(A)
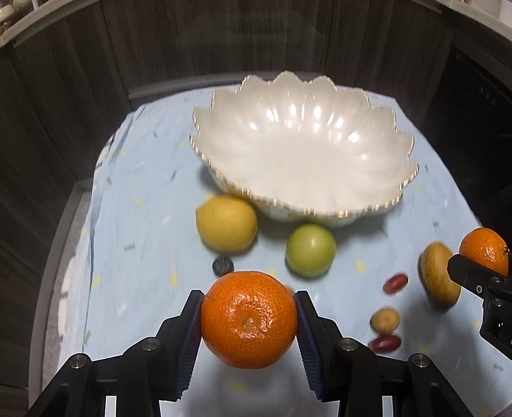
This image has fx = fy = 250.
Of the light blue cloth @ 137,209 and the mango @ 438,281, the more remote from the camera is the light blue cloth.
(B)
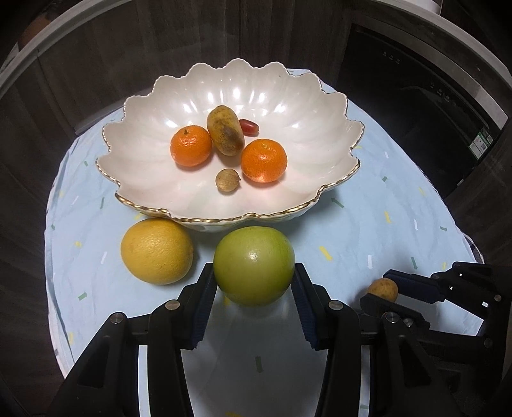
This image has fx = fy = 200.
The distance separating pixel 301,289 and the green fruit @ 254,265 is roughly 2.7 centimeters.
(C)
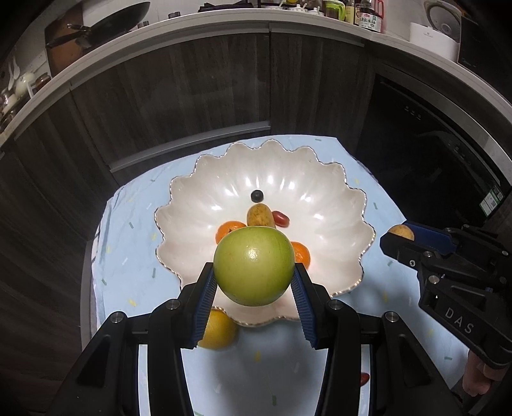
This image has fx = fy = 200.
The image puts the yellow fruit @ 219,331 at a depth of 17.4 centimeters.
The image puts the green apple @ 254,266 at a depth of 9.2 centimeters.
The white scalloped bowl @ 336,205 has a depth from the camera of 28.0 centimeters.
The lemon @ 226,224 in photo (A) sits 22.4 centimeters from the camera.
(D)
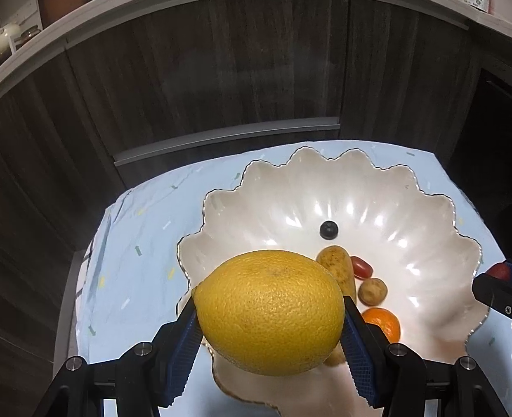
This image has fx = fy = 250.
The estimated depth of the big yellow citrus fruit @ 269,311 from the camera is 7.5 centimeters.
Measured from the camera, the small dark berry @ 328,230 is 27.2 centimeters away.
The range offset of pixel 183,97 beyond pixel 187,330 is 41.8 centimeters.
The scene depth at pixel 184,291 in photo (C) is 8.9 centimeters.
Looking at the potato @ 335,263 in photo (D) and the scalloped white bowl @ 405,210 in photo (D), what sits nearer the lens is the potato.
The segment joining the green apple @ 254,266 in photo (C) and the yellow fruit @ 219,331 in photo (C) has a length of 12.8 centimeters.
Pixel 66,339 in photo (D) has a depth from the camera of 61.6 centimeters.
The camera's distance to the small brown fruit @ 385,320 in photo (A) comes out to 19.1 centimeters.
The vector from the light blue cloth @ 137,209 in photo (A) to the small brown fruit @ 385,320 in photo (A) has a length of 29.9 centimeters.
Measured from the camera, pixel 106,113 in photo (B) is 40.9 centimeters away.
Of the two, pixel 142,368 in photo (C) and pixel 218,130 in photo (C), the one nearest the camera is pixel 142,368 in photo (C).
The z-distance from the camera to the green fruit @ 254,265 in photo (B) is 9.3 centimeters.
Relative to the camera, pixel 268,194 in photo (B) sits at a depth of 19.2 centimeters.
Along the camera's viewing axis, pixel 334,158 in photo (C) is 38.5 centimeters out.
